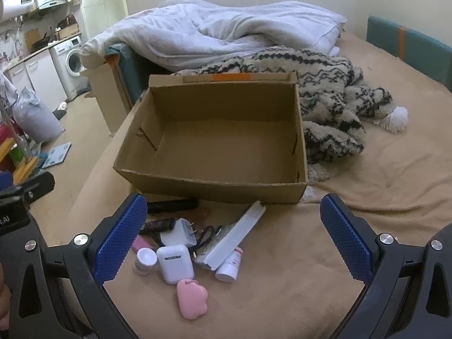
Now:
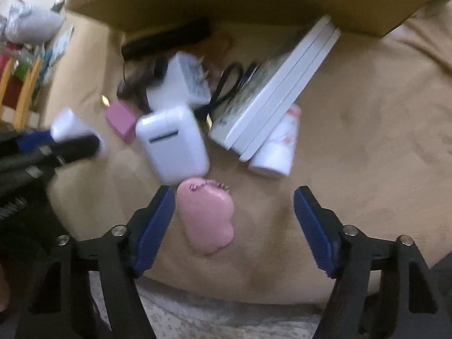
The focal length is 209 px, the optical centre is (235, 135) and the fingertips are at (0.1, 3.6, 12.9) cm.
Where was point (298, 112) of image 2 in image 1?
[240, 250]
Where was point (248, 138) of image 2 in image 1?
[214, 260]
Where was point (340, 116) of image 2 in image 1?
[267, 250]
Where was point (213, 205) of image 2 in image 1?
[196, 293]
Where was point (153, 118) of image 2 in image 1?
[167, 248]
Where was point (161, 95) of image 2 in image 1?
[170, 238]
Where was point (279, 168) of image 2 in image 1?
[230, 275]
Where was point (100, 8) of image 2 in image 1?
[130, 176]
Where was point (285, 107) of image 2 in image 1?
[232, 248]
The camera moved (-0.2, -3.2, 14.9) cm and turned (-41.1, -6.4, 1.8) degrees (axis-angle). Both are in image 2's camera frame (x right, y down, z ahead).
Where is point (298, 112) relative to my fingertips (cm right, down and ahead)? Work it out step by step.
Match in image 1: (240, 250)
Lens distortion: too large to triangulate
Depth by eye ≈ 13.6 cm
Right of the camera ≈ 4.3 cm
Down from the camera ≈ -1.6 cm
Offset = (right, down, depth) − fingertips = (4.3, -1.6, 13.6) − (0.1, 3.6, 12.9) = (4.2, -5.2, 0.7) cm
Between the fingers? no
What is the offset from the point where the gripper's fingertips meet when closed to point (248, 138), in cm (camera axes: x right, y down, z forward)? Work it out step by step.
Match in image 1: (214, 260)
Lens distortion: too large to triangulate
Depth by eye ≈ 11.8 cm
Right of the camera = (x − centre x) × depth ÷ focal length = (248 − 235) × 11.8 ÷ 209 = 0.7 cm
Down from the camera = (y − centre y) × depth ÷ focal length = (138 − 135) × 11.8 ÷ 209 = 0.2 cm
Offset = (right, down, depth) − fingertips = (0.7, 0.2, 11.8) − (0.1, 3.6, 12.9) = (0.6, -3.4, -1.1) cm
Between the fingers? no
